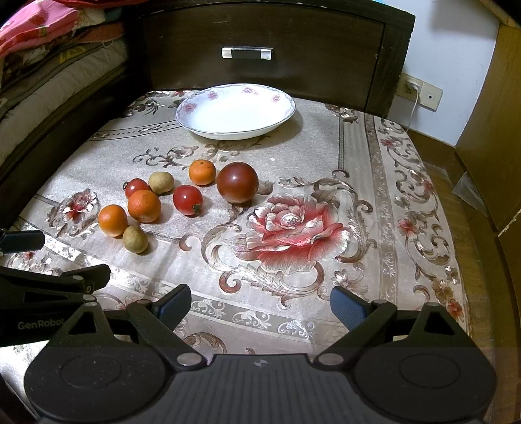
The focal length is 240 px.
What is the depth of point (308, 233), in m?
0.225
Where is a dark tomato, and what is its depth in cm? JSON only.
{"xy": [187, 196], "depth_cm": 22.5}
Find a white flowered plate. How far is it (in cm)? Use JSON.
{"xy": [230, 111], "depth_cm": 36.2}
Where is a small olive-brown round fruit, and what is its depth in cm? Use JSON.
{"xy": [134, 239], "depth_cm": 19.6}
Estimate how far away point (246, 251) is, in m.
0.214
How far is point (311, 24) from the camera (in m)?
0.279
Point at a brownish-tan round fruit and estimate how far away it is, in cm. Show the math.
Location: (237, 180)
Opposite edges: (233, 162), (241, 203)
Size in the image = sqrt((241 - 233)^2 + (203 - 162)^2) = 42 px
Physical size: about 4.1 cm
Distance = focal length * physical size / size in the image = 240 * 4.1 / 42 = 23.4 cm
